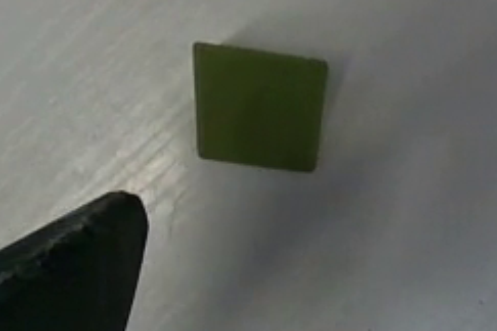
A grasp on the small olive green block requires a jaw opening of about 0.029 meters.
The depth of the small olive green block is 0.181 meters.
